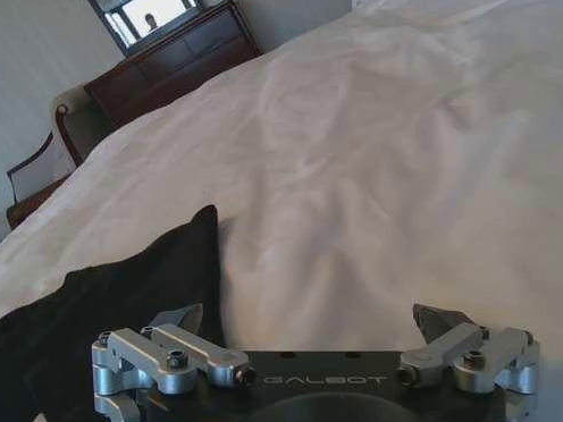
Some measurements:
<question>Is the surface at (378, 161) nearer to the camera than the dark wooden dresser at pixel (174, 60), or the other way round?</question>
<answer>surface at (378, 161)</answer>
<question>Tell me how far into the scene the surface at (51, 90) sits, measured from the camera. Report lengths in mm.</question>
<answer>3460</answer>
<question>Does the surface at (62, 53) sit beyond the 6000 mm mark from the camera? (Y/N)</question>
<answer>N</answer>
